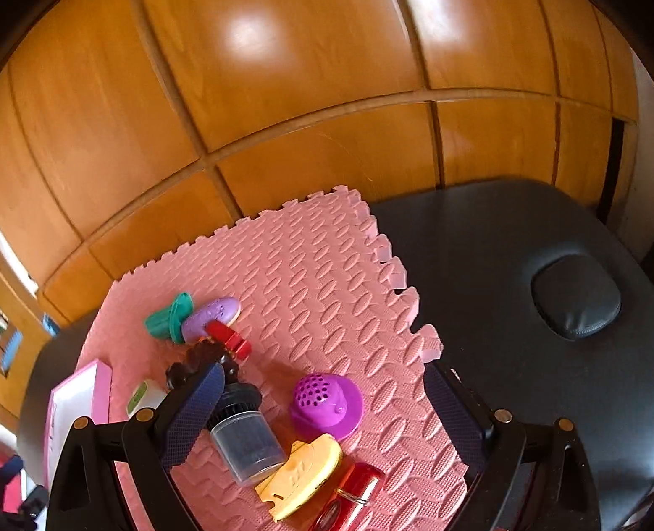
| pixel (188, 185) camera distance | 15.6 inches |
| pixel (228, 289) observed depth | 12.4 inches |
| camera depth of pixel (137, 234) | 16.9 inches |
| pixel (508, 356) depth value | 7.0 inches |
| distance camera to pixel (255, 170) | 16.0 inches |
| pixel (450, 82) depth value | 13.0 inches |
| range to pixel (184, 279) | 14.4 inches |
